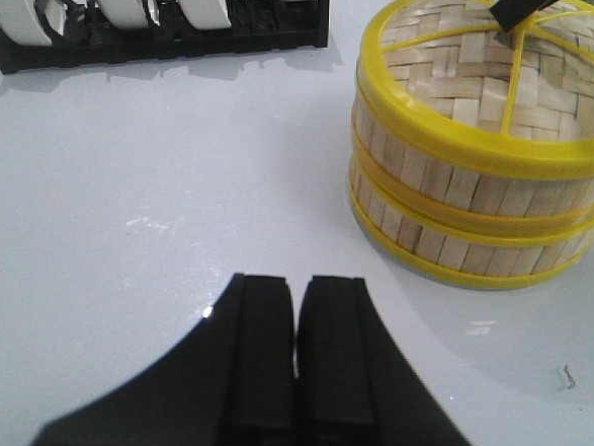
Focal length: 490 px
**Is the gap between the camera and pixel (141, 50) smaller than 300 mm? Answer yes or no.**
no

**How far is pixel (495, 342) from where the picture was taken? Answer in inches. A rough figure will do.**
14 in from the camera.

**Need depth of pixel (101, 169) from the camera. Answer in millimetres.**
Pixel (101, 169) sits about 484 mm away.

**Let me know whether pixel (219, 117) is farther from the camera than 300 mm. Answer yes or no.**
yes

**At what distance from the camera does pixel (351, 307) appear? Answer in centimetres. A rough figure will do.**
Estimated at 10 cm.

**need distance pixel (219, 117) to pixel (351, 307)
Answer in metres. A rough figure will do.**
I get 0.47 m.

